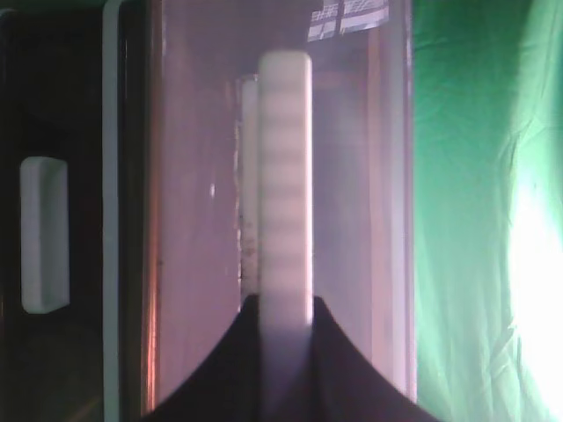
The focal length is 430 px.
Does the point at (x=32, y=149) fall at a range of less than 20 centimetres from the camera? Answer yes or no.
No.
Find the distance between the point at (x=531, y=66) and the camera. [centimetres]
47.1 centimetres.
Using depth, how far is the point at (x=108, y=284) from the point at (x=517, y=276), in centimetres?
41.9 centimetres.
